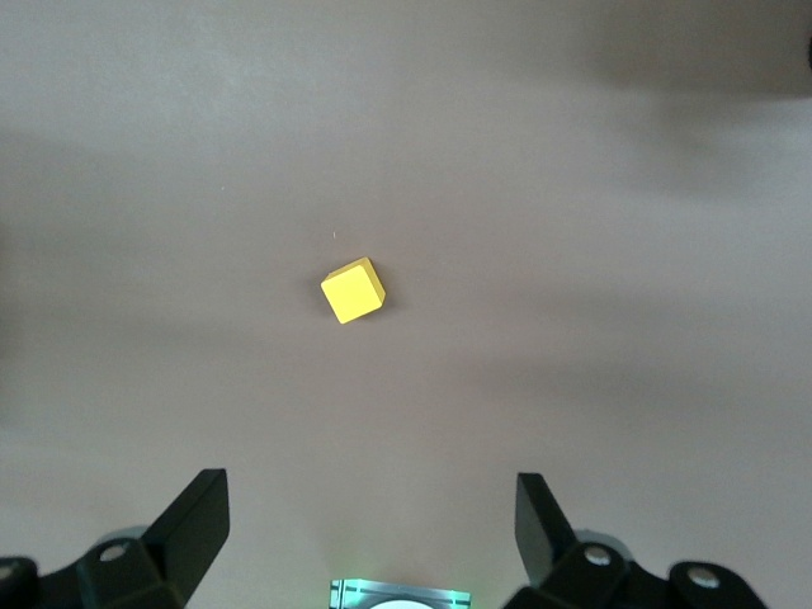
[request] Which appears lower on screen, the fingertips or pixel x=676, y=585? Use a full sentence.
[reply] In the picture, pixel x=676, y=585 appears lower than the fingertips.
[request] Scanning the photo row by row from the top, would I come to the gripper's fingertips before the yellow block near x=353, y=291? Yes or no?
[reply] No.
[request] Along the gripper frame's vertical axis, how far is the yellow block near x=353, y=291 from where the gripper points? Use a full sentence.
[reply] In the tool frame, the vertical correction needed to align with the yellow block near x=353, y=291 is 0.035 m up.
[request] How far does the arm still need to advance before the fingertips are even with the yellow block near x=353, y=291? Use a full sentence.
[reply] Depth-wise, along the approach, the yellow block near x=353, y=291 lies in front of the fingers by 0.353 m.
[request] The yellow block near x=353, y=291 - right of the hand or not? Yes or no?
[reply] no
